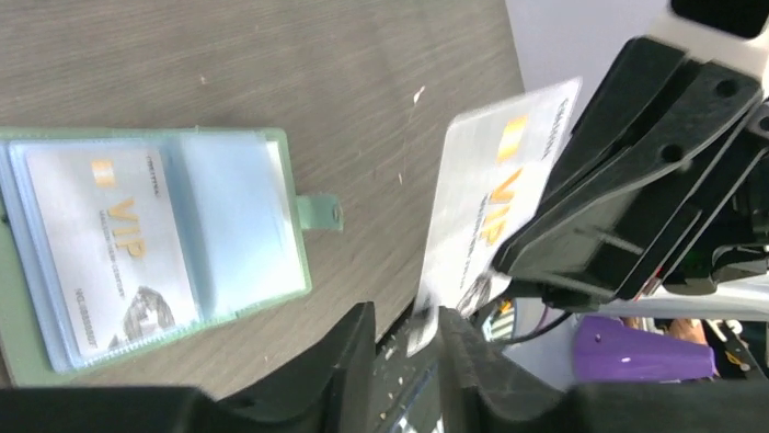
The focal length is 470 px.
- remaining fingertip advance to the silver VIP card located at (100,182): 7.2 cm.
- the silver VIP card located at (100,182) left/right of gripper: Left.
